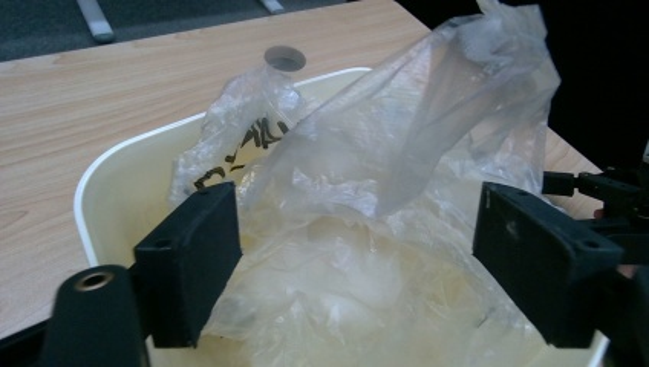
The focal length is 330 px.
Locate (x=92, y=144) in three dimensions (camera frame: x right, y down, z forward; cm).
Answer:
(-19.9, -3.4, 28.2)

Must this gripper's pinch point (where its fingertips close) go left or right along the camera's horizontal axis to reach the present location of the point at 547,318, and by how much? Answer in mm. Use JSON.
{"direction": "right", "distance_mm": 39}

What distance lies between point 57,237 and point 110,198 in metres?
0.15

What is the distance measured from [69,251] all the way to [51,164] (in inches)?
3.24

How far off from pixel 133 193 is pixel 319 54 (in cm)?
33.2

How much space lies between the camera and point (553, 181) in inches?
12.54

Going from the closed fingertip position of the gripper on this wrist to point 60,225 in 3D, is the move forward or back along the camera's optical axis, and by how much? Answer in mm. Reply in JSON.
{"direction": "forward", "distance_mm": 126}

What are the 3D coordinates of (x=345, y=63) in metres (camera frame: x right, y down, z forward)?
(0.025, -0.151, 0.416)

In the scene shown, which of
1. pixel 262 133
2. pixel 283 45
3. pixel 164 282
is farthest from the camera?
pixel 283 45

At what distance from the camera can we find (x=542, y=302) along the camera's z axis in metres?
0.07

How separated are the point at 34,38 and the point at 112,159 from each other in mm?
1550

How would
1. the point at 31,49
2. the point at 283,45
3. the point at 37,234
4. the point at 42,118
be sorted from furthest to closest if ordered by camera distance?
1. the point at 31,49
2. the point at 283,45
3. the point at 42,118
4. the point at 37,234

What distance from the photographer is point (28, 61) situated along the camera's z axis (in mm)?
319

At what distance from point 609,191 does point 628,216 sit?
0.03 meters

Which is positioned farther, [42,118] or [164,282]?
[42,118]

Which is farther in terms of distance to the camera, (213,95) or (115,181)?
(213,95)

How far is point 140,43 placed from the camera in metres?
0.36

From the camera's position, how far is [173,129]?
0.14m

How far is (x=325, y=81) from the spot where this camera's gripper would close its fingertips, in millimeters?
81

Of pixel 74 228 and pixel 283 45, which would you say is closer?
pixel 74 228

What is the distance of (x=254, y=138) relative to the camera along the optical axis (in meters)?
0.16

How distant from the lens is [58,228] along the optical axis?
0.24 m

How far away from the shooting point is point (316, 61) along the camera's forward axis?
40.7 cm

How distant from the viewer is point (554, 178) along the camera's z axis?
1.044 feet

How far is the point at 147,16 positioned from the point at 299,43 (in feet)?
4.35

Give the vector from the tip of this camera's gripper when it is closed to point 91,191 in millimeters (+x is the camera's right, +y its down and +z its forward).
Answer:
(-91, -5, 1)

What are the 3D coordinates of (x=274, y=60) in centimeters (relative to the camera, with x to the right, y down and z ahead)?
(-6.0, -14.7, 39.5)
